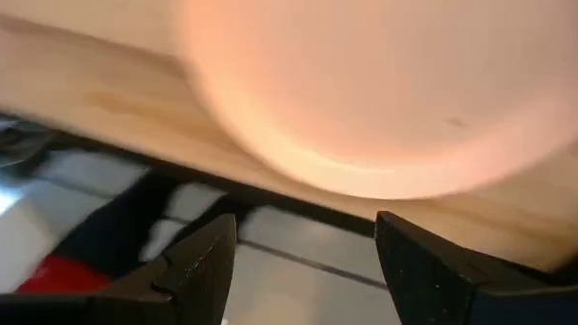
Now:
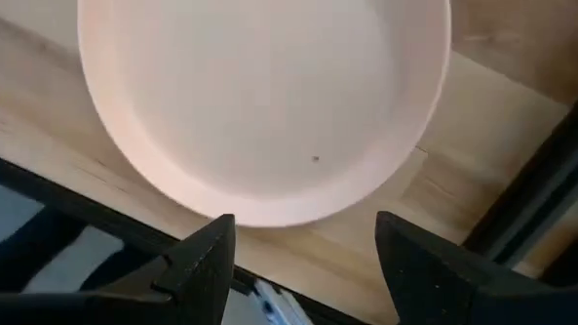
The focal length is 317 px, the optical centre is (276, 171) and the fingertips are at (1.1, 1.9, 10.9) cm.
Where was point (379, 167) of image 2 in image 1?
[535, 130]
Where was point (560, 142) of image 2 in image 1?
out of view
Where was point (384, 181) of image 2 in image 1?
[555, 145]
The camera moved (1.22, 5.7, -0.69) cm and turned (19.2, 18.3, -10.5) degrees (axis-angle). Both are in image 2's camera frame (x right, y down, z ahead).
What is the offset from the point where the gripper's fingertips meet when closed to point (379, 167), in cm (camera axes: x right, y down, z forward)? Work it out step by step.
In image 1: (535, 130)
Lens distortion: small
Without the rotation = (535, 130) rotated by (-19.2, -18.3, 10.5) degrees = (396, 269)
Shift in y = 269 - 167 = 102 px
Pixels from centre = 269 - 171 = 98 px
Depth = (focal length × move down - pixels from centre × move ahead) / shift = (317 × 5.7 - 98 × (-0.69)) / 102 = (1806.9 - (-67.62)) / 102 = 1874.52 / 102 = 18.4 cm
Right of the camera = (x - centre x) × depth / focal length = (379 - 276) × 18.4 / 317 = 6.0 cm
Down from the camera = (y - centre y) × depth / focal length = (167 - 171) × 18.4 / 317 = -0.2 cm
Offset = (right, down, depth) - fingertips = (6.0, -0.2, 18.4) - (1.1, 1.9, 10.9) = (4.9, -2.1, 7.5) cm
Between the fingers? no
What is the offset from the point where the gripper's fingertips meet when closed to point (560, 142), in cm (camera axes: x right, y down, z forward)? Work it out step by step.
In image 1: out of view, so can't triangulate
Depth ≈ 16.5 cm
Right of the camera ≈ 15.0 cm
Down from the camera ≈ -1.5 cm
Offset = (right, down, depth) - fingertips = (15.0, -1.5, 16.5) - (1.1, 1.9, 10.9) = (13.9, -3.4, 5.6) cm
Between the fingers? no
